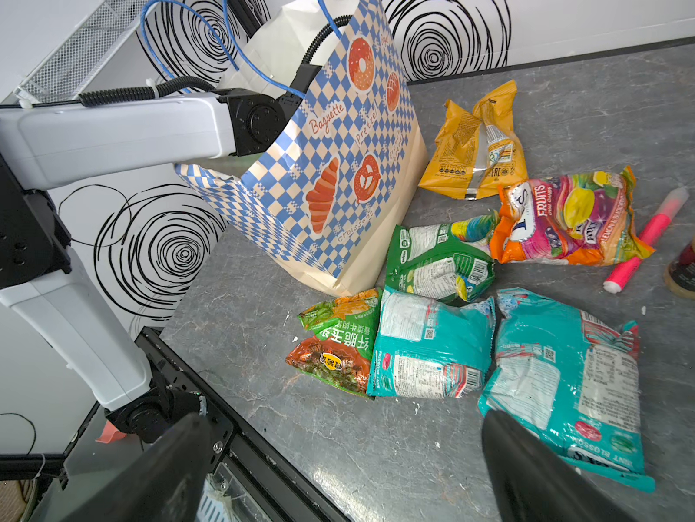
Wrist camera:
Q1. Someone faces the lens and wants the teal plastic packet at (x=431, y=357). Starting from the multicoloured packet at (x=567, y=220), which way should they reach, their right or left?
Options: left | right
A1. right

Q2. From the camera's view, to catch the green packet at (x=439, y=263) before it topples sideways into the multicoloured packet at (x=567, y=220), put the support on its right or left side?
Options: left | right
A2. right

